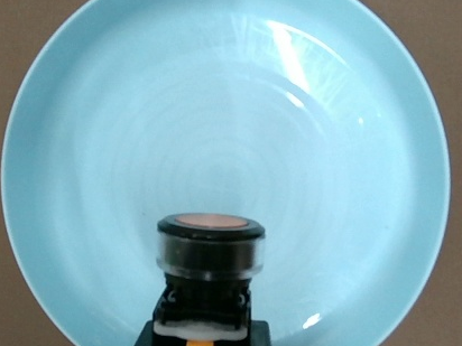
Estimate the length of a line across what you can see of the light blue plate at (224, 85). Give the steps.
Real size ≈ 18.4 cm
Edges: (4, 145), (449, 183)
Size in pixels = √((449 − 4)² + (183 − 145)²) = 447 px
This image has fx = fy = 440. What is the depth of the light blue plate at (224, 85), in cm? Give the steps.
Depth = focal length × real size ÷ size in pixels = 440 × 18.4 ÷ 447 = 18.1 cm
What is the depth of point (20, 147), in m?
0.185
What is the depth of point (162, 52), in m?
0.189
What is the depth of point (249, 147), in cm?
19.3
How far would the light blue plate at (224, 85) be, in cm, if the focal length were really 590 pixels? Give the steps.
Depth = focal length × real size ÷ size in pixels = 590 × 18.4 ÷ 447 = 24.3 cm
